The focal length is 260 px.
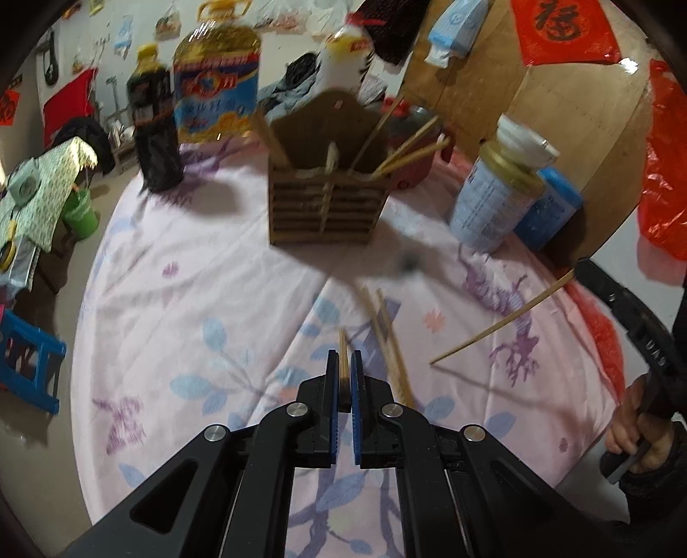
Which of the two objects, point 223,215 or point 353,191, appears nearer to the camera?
point 353,191

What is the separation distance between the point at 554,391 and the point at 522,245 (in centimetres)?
30.4

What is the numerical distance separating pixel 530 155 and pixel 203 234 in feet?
1.613

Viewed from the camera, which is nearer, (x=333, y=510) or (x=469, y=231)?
(x=333, y=510)

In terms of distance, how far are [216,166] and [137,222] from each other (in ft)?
0.588

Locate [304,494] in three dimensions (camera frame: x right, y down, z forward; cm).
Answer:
(-3.8, 19.1, 19.3)

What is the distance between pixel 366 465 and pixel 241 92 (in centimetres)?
51.9

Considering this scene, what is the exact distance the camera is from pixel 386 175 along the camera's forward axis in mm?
281

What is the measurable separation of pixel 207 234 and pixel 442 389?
369 millimetres

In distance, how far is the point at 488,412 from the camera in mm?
275

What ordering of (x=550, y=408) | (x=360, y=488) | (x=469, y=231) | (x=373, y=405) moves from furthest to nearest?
(x=469, y=231) → (x=550, y=408) → (x=360, y=488) → (x=373, y=405)

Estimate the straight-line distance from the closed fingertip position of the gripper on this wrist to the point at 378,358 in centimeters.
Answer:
16.7

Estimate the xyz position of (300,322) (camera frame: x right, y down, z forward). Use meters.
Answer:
(-0.050, 0.034, 0.292)

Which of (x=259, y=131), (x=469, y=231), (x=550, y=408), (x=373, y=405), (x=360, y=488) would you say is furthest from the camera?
(x=469, y=231)

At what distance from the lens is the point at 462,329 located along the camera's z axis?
1.101ft

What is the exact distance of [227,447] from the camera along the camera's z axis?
0.205ft

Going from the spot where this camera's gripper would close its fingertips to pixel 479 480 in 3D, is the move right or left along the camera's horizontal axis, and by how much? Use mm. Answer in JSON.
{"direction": "right", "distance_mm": 35}

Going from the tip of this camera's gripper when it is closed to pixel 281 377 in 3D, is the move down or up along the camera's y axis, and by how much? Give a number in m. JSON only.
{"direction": "down", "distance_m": 0.052}

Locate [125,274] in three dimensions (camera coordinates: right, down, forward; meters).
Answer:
(-0.293, -0.024, 0.262)

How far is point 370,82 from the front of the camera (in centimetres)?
77.6

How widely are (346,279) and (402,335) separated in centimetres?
10.0

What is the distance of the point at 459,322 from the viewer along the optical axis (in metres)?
0.340

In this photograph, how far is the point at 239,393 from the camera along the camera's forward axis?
235 millimetres

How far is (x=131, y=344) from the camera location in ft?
0.731

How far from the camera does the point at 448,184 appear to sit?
50.4 centimetres

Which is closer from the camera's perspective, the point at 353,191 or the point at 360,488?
the point at 360,488

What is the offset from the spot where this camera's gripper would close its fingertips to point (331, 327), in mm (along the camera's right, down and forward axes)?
(-16, 5, 167)
